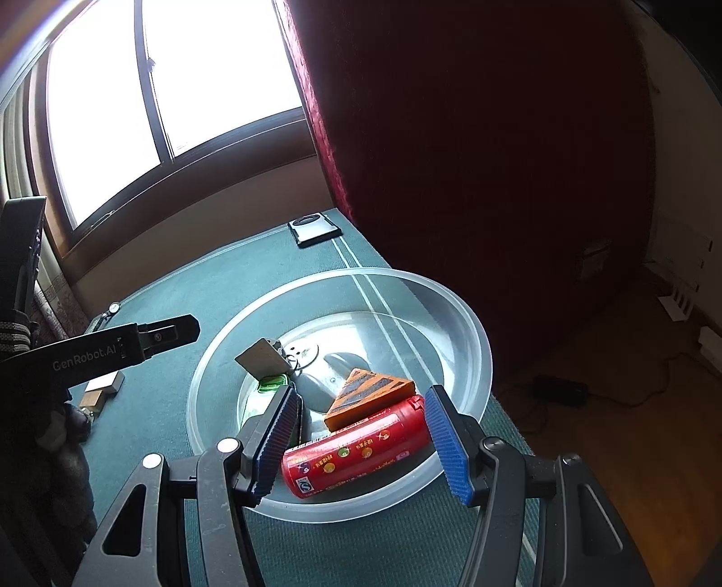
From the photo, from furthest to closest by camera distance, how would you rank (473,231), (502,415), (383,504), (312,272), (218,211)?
(218,211) > (473,231) > (312,272) > (502,415) > (383,504)

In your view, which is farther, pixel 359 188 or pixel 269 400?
pixel 359 188

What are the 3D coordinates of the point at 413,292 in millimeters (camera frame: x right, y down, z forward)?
(47, -24, 257)

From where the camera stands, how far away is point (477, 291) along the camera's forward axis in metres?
0.674

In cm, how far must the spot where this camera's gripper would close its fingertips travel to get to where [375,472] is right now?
5.6

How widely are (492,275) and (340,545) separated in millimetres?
688

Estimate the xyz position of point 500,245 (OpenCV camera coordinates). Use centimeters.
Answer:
(34.7, -18.1, 62.2)

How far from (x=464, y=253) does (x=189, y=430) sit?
620 millimetres

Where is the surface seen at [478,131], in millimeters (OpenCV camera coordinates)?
(249, -401, 461)

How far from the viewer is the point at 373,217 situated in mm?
520

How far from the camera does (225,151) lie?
1.914 feet

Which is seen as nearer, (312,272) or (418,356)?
(418,356)

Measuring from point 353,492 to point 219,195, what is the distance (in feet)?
2.539

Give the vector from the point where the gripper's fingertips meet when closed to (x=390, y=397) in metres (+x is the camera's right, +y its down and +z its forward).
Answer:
(0.015, 0.011, 0.031)

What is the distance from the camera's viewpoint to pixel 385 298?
11.18 inches

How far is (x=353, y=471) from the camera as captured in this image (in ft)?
0.430

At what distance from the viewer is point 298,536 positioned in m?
0.124

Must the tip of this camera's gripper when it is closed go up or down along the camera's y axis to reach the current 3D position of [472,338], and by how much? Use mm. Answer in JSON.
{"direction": "up", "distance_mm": 22}

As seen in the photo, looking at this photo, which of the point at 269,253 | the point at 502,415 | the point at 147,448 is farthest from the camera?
the point at 269,253

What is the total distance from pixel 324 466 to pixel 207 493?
88 mm

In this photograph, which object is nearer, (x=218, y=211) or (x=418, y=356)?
(x=418, y=356)

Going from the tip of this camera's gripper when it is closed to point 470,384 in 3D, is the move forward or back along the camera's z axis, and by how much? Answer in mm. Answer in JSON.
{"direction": "forward", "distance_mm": 24}

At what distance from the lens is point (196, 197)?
2.043 ft

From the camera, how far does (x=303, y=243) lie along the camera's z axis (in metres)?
0.446

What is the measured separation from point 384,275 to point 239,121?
0.799m

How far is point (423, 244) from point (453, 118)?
0.938 ft

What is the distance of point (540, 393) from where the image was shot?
794mm
